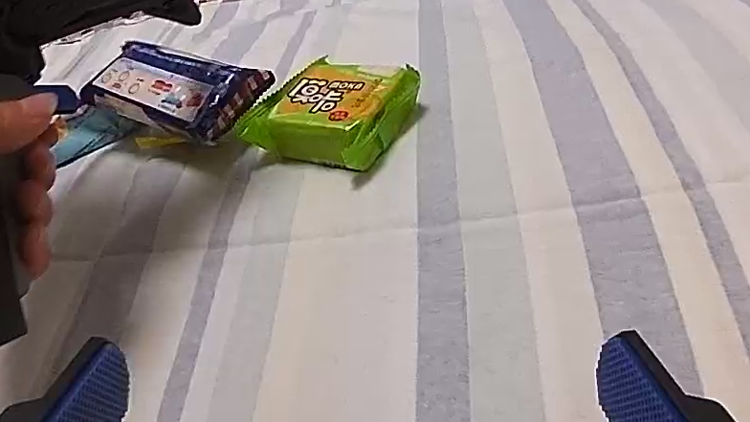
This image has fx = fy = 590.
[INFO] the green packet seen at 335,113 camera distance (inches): 11
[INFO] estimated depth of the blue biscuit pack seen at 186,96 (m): 0.30
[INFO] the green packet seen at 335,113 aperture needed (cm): 7
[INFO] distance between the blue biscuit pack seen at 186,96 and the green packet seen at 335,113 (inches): 3
